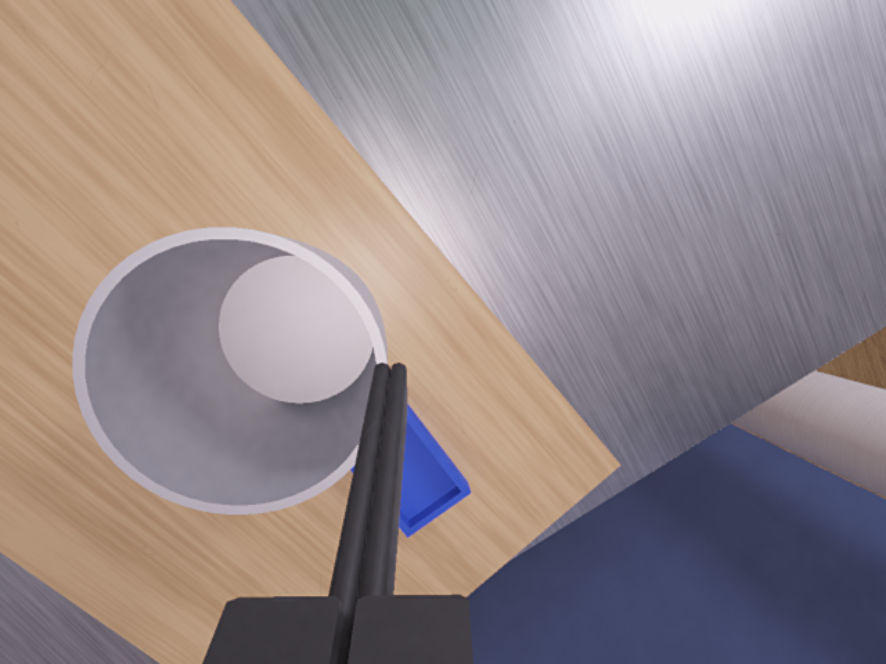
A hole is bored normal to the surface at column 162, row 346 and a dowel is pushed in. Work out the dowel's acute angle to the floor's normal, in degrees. 87
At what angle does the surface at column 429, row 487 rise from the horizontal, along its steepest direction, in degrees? 0
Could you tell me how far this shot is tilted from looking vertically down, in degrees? 13
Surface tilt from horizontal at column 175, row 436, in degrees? 89
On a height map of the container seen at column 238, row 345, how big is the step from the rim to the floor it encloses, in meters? 0.085
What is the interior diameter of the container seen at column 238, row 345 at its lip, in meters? 0.087
